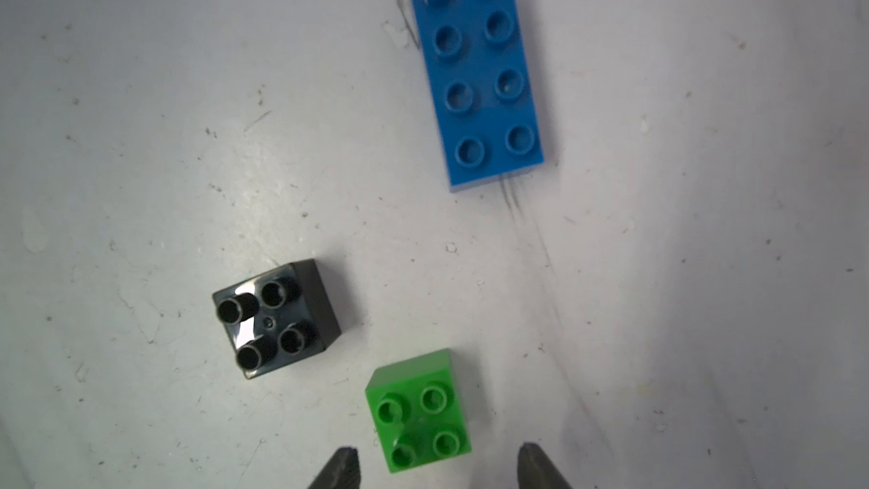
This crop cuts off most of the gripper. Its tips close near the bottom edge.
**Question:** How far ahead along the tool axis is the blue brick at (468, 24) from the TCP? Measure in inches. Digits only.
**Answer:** 2.5

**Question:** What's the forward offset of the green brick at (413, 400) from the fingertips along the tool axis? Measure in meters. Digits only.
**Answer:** 0.023

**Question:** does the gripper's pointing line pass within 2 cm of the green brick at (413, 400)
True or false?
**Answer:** True

